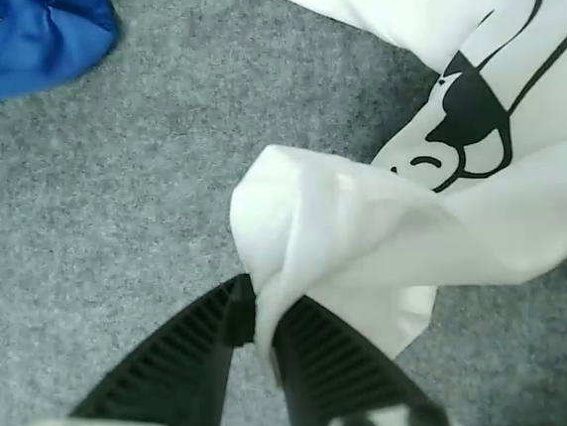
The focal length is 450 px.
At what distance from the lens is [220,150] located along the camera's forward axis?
194 mm

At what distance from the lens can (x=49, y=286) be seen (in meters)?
0.217

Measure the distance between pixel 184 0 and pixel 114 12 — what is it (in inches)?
1.25

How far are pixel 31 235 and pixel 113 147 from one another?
6.1cm

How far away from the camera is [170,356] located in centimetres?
9.8

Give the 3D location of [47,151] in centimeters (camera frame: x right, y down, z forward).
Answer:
(-10.7, -2.8, 20.4)

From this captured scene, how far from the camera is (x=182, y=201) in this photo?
200 millimetres

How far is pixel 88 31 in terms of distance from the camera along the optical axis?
0.191 metres

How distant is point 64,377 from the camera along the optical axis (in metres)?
0.224

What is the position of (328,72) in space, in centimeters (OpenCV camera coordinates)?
(1.9, -5.7, 18.5)

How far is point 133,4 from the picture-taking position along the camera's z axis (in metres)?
0.188

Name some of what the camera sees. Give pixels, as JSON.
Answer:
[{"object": "white shirt", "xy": [365, 238]}]

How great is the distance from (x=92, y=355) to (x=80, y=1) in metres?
0.161

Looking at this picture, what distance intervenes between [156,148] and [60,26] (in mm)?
64

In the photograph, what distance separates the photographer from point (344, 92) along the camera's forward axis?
0.186 m
